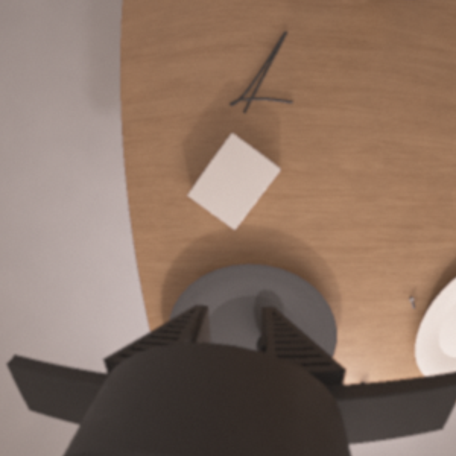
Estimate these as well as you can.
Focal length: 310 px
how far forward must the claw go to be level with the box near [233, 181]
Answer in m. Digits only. 0.29
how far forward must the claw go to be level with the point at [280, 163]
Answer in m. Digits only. 0.32
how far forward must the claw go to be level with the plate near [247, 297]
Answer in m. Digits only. 0.31
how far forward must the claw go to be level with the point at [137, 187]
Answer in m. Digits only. 0.32
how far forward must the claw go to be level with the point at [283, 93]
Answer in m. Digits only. 0.32
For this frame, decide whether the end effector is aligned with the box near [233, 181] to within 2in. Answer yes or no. Yes
